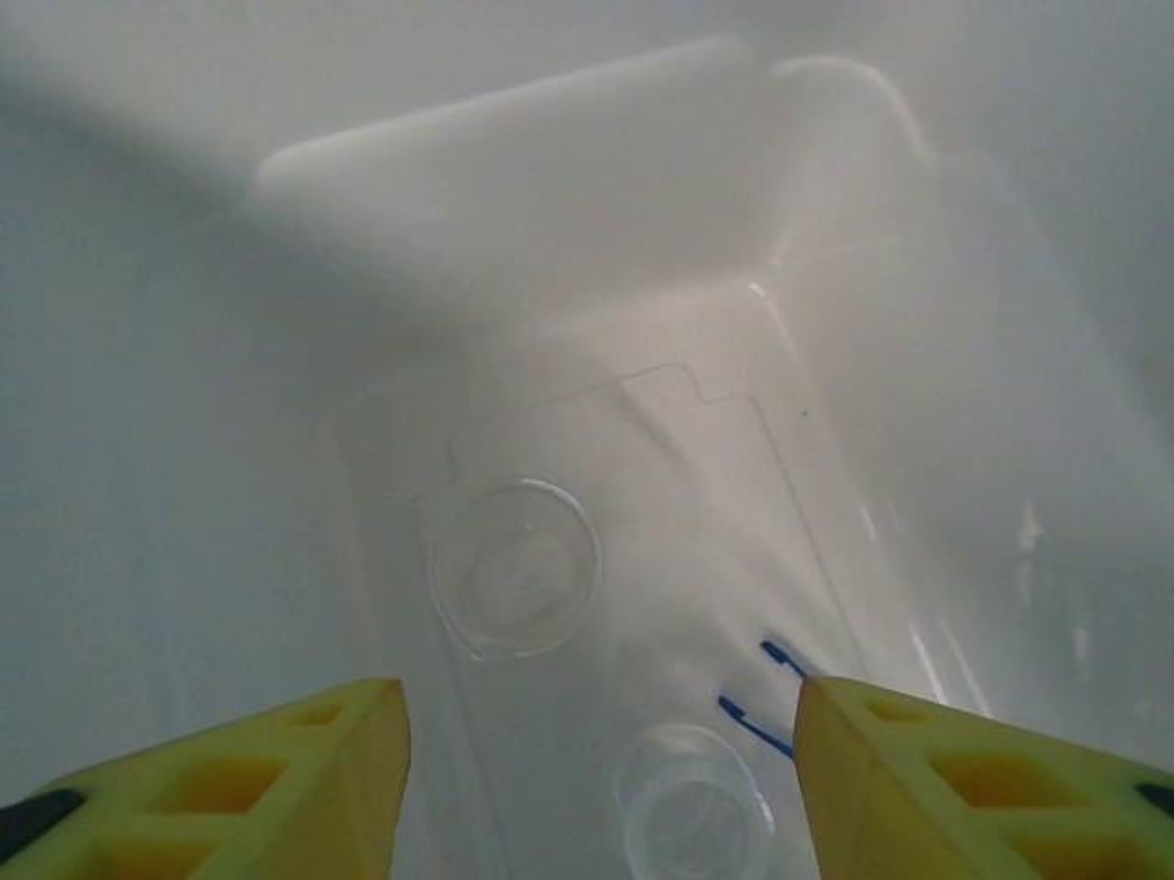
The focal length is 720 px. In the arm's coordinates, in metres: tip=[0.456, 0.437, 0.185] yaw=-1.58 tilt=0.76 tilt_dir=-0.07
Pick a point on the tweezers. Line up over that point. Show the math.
Tweezers: at (740, 719)
Spot straight below the gripper: (573, 687)
Gap right in the image ≈ 0.057 m
Gap up in the image ≈ -0.010 m
Image right, in the arm's axes = (cos(yaw), sin(yaw)) = (cos(-1.58), sin(-1.58)) = (-0.009, -1.000)
Image up, in the arm's axes = (-sin(yaw), cos(yaw)) = (1.000, -0.009)
Move = gap right × image right + gap up × image up = 0.057 × (-0.009, -1.000) + (-0.010) × (1.000, -0.009) = (-0.011, -0.057) m
Target = tip + move = (0.456, 0.437) + (-0.011, -0.057) = (0.445, 0.380) m
Distance to move = √((-0.011)² + (-0.057)²) = 0.058 m
Lined up before moving (within 0.02 m)? 0.058 ≥ 0.02, so no
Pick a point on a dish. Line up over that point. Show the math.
Dish: at (512, 563)
Spot straight below the gripper: (573, 687)
Gap right in the image ≈ -0.021 m
Gap up in the image ≈ 0.043 m
Image right, in the arm's axes = (cos(yaw), sin(yaw)) = (cos(-1.58), sin(-1.58)) = (-0.009, -1.000)
Image up, in the arm's axes = (-sin(yaw), cos(yaw)) = (1.000, -0.009)
Move = gap right × image right + gap up × image up = -0.021 × (-0.009, -1.000) + 0.043 × (1.000, -0.009) = (0.043, 0.021) m
Target = tip + move = (0.456, 0.437) + (0.043, 0.021) = (0.499, 0.458) m
Distance to move = √(0.043² + 0.021²) = 0.048 m
Lined up before moving (within 0.02 m)? 0.048 ≥ 0.02, so no
